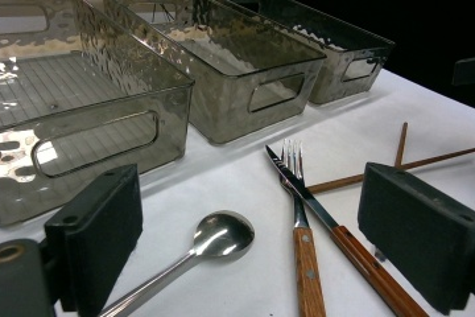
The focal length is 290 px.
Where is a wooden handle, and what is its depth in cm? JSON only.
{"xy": [310, 296], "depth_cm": 17.6}
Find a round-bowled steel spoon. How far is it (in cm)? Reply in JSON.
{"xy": [223, 237], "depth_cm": 20.8}
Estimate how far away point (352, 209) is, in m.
0.255
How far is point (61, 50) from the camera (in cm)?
37.8
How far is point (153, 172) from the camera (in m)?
0.248
